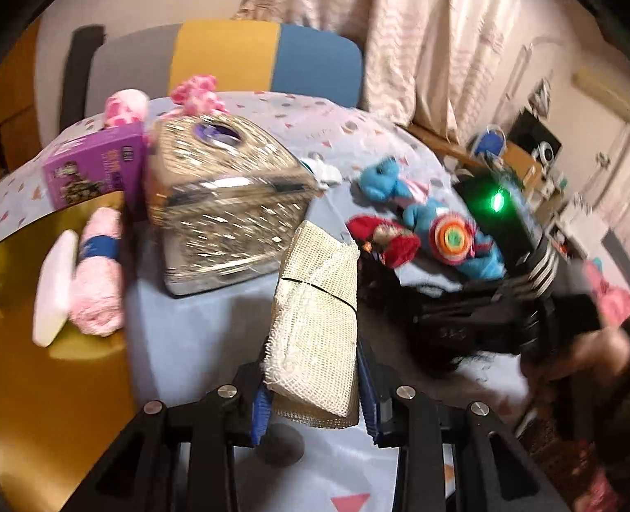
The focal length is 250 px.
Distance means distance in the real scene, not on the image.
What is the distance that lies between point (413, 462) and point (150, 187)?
7.93 inches

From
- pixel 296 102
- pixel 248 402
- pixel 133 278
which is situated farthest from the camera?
pixel 296 102

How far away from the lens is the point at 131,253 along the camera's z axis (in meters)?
0.20

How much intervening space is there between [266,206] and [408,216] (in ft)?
0.79

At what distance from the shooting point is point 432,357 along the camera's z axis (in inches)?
7.54

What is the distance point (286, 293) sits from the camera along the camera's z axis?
4.15 inches

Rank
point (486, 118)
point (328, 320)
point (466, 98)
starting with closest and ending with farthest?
point (328, 320), point (466, 98), point (486, 118)

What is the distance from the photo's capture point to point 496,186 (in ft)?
0.36

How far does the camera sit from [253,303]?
202 millimetres

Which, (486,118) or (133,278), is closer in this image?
(133,278)

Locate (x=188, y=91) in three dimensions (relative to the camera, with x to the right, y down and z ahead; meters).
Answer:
(-0.174, -0.234, 0.265)

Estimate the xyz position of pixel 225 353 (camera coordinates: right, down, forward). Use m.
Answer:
(-0.065, 0.069, 0.164)

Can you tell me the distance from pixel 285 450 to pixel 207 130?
256mm

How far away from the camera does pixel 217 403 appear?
0.210ft

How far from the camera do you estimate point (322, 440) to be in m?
0.13

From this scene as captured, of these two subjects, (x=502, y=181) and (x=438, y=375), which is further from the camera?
(x=438, y=375)

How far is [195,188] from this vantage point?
13.5 centimetres

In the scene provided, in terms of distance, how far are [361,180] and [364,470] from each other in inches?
14.39

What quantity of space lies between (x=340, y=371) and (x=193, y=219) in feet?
0.40

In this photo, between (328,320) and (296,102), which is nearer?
(328,320)

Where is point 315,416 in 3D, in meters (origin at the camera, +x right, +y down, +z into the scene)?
(0.000, 0.060, 0.081)

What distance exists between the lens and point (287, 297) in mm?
103

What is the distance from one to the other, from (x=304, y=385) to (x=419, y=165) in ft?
1.92
